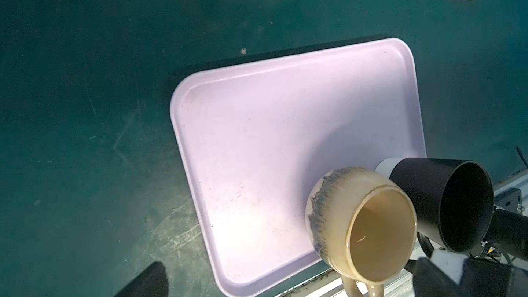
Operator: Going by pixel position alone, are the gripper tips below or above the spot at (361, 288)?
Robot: above
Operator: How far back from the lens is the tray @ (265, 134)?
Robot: 10.5 inches
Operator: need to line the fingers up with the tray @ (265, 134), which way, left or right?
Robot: left
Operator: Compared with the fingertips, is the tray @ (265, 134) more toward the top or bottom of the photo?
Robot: top
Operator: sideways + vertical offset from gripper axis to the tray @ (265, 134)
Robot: 0.9 inches to the left; 1.4 inches down
